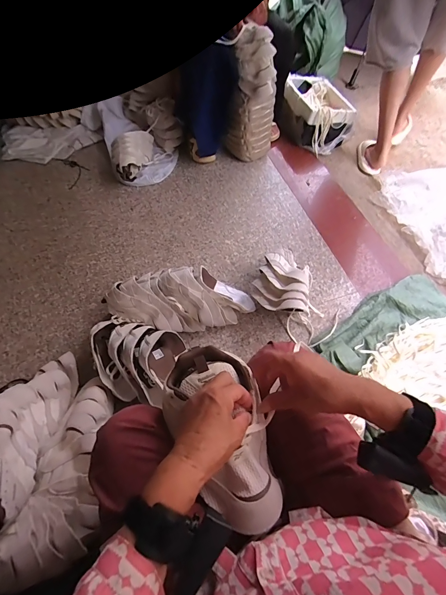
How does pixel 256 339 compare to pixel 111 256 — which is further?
pixel 111 256

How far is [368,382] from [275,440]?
18.5cm

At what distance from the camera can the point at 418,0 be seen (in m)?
1.033

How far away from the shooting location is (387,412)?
1.042 feet

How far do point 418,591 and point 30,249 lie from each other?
130.7 cm

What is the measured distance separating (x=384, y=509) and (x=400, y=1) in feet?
5.093

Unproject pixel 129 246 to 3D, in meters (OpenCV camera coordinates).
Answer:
(-0.357, -0.195, 1.113)

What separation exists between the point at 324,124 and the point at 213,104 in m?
0.537

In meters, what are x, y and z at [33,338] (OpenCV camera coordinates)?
(-0.598, 0.129, 0.921)

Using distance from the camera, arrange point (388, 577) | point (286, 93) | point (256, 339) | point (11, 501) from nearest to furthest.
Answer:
point (388, 577)
point (11, 501)
point (256, 339)
point (286, 93)

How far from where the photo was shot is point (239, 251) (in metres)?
1.106

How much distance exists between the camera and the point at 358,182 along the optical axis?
1389 millimetres

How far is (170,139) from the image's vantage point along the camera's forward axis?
1385 mm

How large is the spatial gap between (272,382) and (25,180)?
144.4 centimetres

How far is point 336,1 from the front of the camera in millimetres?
1554

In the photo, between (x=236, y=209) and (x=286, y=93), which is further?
(x=286, y=93)

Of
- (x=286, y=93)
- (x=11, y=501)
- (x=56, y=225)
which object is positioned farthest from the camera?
(x=286, y=93)

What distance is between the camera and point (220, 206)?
1231 mm

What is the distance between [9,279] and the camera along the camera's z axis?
3.382 ft

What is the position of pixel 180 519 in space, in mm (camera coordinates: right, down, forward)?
(-39, 206, 270)

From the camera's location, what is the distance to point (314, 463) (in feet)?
1.288

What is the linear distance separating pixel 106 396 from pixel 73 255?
0.582 m
